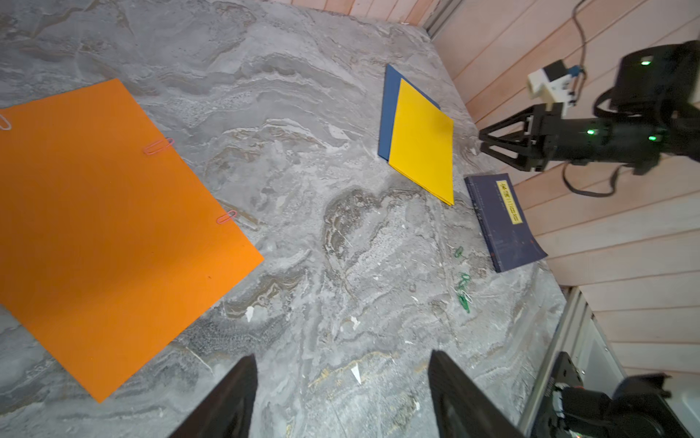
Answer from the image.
### the camera and the blue sheet at pixel (390, 110) more than 10 inches apart?
Yes.

### how far the navy book at pixel (503, 223) from the blue sheet at pixel (390, 110)
11.9 inches.

### Estimate the extra distance from the camera to the point at (623, 265) compared with the point at (265, 421).
12.4 inches.

